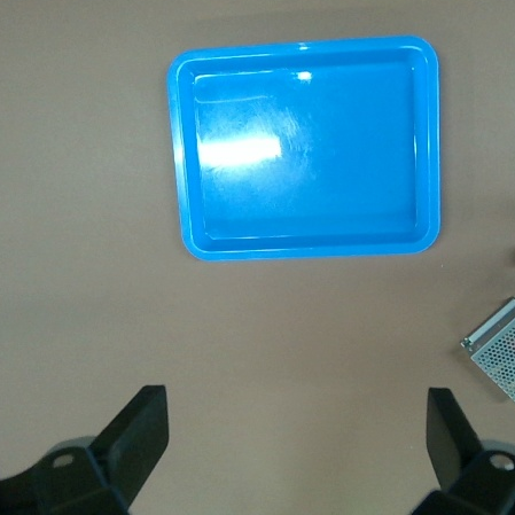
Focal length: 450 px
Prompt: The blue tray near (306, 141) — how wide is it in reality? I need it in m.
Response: Around 0.334 metres.

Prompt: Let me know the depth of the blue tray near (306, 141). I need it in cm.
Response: Around 58.3 centimetres.

